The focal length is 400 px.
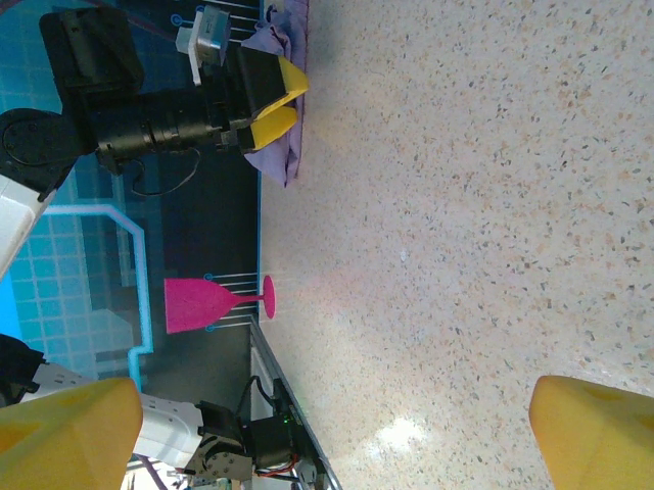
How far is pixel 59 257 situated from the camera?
2.192ft

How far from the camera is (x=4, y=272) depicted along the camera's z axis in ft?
1.19

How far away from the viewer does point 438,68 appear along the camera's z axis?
246 millimetres

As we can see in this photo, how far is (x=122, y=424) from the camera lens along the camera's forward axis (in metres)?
0.09

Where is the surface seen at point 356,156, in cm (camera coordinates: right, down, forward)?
(2.5, -8.2, 35.6)

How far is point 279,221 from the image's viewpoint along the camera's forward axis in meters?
0.60

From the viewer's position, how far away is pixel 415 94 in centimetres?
27.0

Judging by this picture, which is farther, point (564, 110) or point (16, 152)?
point (16, 152)

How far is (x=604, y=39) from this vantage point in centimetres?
15.4

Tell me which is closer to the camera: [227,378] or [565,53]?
[565,53]

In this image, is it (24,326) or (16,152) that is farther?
(24,326)

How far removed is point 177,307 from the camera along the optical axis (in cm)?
61.6

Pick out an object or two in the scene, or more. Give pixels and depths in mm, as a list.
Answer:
- pink plastic goblet (203, 303): 631 mm
- purple shirt (288, 153): 519 mm

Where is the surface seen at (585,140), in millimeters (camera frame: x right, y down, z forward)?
(105, -45, 163)

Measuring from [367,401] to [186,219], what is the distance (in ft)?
1.68

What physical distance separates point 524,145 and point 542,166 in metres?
0.01

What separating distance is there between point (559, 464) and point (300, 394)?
1.640 ft
